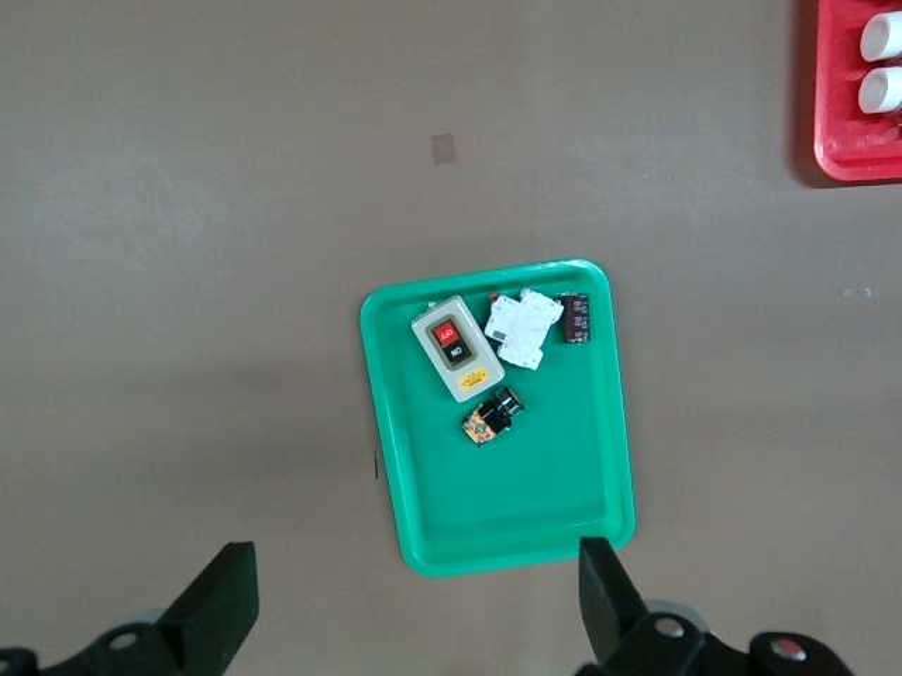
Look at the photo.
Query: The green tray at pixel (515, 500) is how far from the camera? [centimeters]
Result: 62 centimeters
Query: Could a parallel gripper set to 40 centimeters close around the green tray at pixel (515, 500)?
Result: yep
